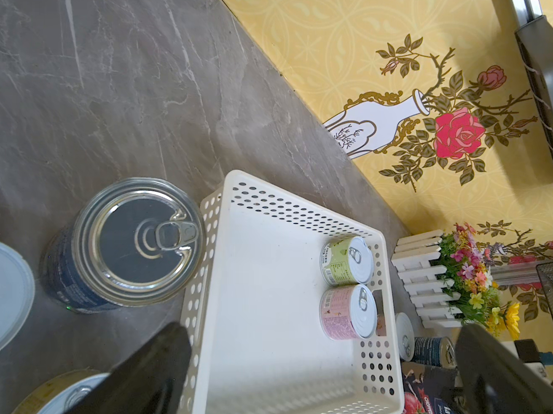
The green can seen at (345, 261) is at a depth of 46 cm.
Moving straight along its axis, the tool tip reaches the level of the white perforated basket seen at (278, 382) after 15 cm.
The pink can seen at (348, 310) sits 37 cm from the gripper's fingertips.
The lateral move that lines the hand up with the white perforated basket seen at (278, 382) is 5 cm left.
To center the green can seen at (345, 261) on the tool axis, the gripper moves 5 cm right and 23 cm down.
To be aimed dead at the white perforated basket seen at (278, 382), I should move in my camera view down.
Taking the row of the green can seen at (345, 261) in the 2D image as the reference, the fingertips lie below it.
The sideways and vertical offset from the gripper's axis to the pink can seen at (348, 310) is 5 cm right and 27 cm down.
